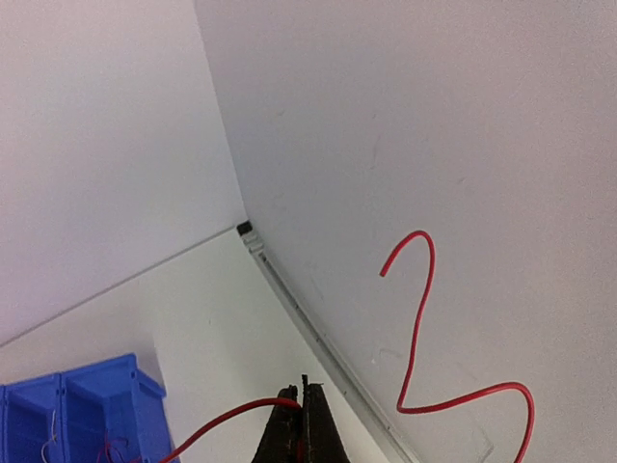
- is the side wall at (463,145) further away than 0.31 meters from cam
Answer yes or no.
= No.
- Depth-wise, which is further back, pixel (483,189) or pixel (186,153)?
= pixel (186,153)
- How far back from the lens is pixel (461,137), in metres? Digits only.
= 0.154
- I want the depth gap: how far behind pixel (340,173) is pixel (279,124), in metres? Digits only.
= 0.071
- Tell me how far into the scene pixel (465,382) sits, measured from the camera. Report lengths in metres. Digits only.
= 0.243
